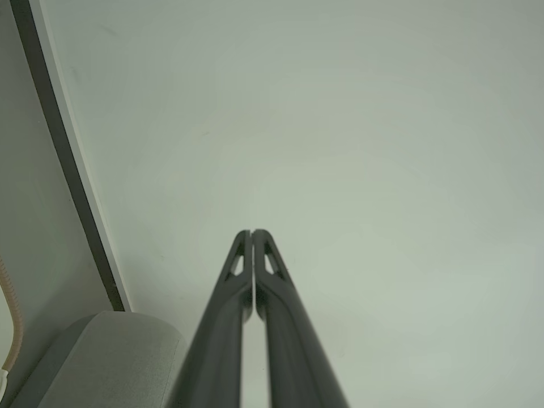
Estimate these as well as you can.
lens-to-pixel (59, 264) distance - 65 cm
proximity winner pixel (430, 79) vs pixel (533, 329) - pixel (430, 79)
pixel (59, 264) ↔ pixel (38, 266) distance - 8 cm
